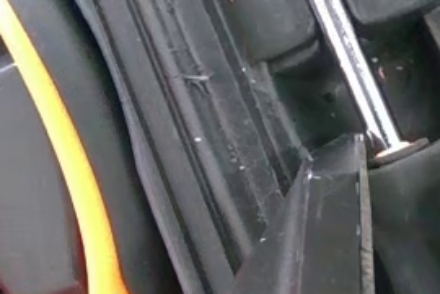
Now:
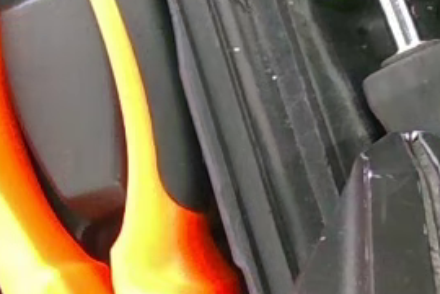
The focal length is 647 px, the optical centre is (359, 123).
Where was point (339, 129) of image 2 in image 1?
hidden
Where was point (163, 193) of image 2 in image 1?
out of view
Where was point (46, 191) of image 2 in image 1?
out of view
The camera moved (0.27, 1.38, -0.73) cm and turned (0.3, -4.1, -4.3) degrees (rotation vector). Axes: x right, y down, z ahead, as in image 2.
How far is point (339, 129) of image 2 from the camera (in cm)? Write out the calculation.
In image 1: hidden, so can't triangulate
Estimated depth ≈ 10.8 cm
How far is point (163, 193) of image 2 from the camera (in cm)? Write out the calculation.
In image 1: out of view, so can't triangulate
Estimated depth ≈ 11.2 cm
